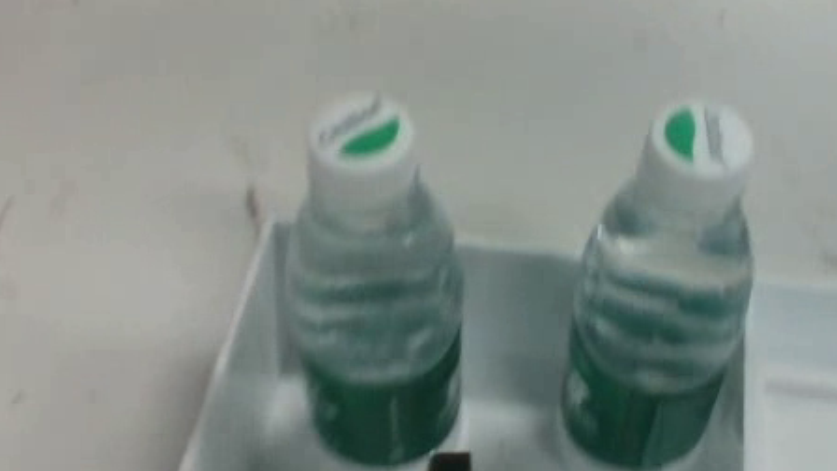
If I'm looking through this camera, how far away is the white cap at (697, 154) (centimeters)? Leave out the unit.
32.8

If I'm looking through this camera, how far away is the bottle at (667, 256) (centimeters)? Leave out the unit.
35.3

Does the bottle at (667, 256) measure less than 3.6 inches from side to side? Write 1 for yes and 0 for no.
1

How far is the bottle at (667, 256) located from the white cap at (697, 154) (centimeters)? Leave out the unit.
3.9

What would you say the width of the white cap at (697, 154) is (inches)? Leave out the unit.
1.2

